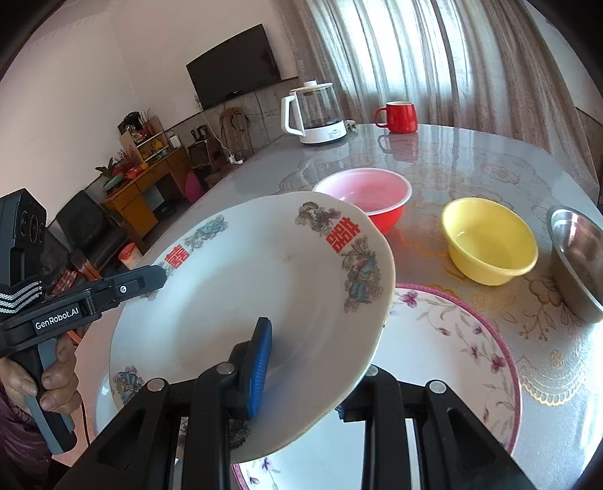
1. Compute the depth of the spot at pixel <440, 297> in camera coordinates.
155 millimetres
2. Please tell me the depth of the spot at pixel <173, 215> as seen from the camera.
2511 millimetres
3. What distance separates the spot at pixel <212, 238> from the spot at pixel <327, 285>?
117 millimetres
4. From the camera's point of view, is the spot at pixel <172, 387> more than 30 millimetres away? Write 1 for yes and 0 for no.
1
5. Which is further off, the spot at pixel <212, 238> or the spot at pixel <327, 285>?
the spot at pixel <212, 238>
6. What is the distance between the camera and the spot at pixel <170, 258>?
183 millimetres
